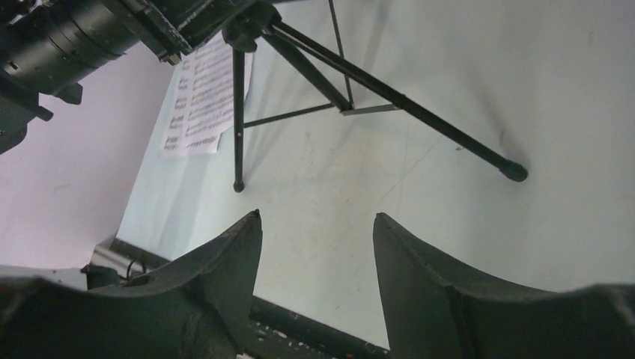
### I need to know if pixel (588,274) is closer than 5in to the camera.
Nope.

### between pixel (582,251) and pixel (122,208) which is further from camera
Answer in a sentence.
Pixel (122,208) is more distant.

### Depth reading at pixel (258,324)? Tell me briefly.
About 18.8in from the camera.

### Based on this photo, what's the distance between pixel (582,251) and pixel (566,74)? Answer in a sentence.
I get 7.6in.

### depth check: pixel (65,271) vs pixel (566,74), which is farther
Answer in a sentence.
My answer is pixel (65,271).

